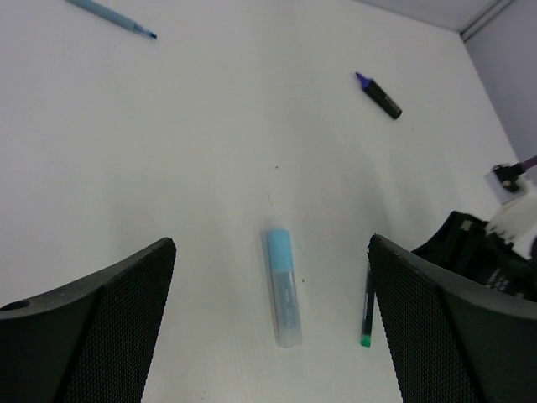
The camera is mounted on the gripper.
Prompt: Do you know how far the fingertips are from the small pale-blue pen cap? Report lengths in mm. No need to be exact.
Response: 198 mm

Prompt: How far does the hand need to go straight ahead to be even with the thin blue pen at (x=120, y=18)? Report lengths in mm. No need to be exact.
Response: 323 mm

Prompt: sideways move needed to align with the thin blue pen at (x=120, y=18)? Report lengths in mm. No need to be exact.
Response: 175 mm left

